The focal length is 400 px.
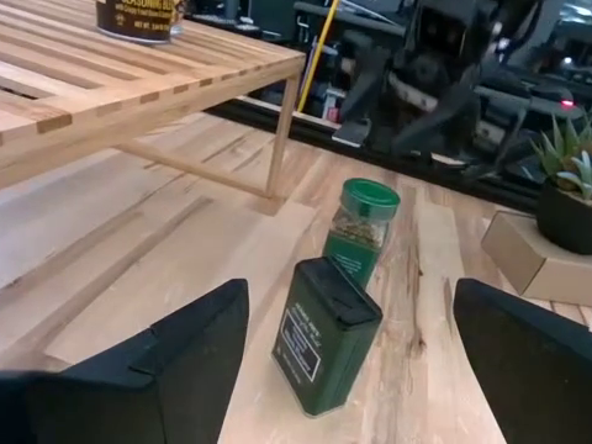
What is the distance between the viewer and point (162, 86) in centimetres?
19.7

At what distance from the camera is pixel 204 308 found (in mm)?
83

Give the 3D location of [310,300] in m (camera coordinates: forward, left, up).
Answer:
(0.235, -0.008, -0.046)

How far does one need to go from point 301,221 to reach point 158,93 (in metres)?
0.291

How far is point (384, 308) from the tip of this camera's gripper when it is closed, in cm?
26.2

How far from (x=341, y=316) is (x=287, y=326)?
0.057m

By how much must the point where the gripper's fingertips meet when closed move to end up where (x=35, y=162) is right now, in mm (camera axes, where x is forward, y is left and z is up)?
(25, 99, 40)

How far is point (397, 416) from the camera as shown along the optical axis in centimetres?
26.3

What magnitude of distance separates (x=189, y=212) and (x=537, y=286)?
1.230 ft

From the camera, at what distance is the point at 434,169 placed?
2.121 feet

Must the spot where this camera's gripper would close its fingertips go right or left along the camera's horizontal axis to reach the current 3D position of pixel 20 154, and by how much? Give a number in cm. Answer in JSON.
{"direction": "left", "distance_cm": 9.9}

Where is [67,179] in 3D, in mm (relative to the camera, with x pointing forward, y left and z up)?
(444, 252, 47)

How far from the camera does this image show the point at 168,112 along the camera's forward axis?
0.667 ft

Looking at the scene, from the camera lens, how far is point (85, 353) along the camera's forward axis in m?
0.262

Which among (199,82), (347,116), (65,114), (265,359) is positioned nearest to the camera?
(65,114)

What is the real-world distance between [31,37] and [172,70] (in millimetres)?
74

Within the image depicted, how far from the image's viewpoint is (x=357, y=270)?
308 mm

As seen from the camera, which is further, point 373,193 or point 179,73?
point 373,193

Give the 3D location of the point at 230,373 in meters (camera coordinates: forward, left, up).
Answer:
(0.090, 0.015, -0.034)

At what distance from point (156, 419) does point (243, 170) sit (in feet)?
1.664

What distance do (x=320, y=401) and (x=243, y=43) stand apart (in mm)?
323

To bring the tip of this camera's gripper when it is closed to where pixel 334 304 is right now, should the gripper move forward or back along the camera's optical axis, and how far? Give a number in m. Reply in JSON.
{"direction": "forward", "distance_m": 0.115}

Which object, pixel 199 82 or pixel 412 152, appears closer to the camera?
pixel 199 82

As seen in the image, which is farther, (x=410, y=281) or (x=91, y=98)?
(x=410, y=281)

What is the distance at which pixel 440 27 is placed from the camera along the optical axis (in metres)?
0.316

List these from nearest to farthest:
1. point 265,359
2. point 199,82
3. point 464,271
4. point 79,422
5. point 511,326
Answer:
point 79,422
point 511,326
point 199,82
point 265,359
point 464,271

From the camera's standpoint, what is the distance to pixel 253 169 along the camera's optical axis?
564 millimetres
